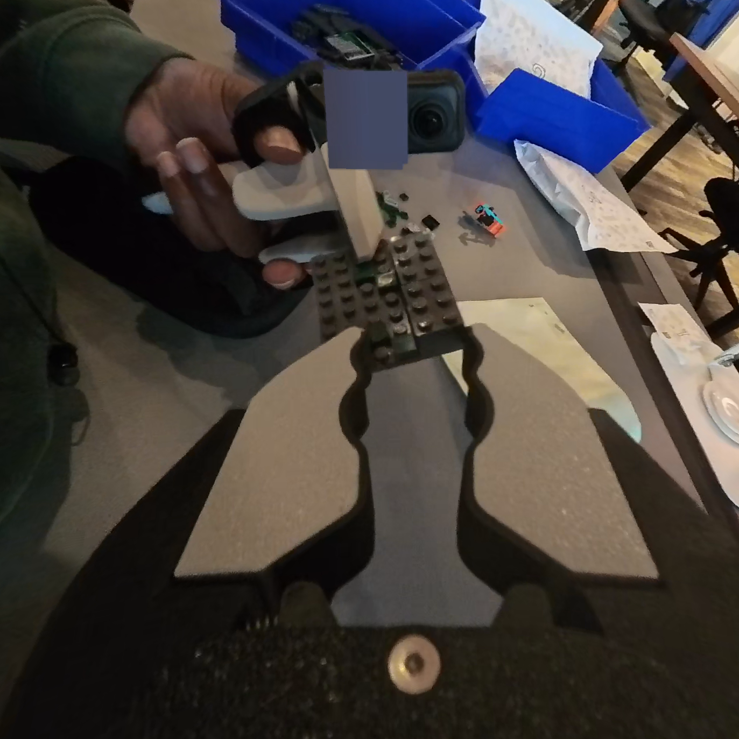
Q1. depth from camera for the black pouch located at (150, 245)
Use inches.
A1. 12.3

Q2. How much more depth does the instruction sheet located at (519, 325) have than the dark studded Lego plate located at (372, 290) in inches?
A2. 10.6

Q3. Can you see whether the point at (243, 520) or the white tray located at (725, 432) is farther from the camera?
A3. white tray located at (725, 432)

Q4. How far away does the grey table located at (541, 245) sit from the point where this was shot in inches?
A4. 21.1

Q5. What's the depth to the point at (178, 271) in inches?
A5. 12.2

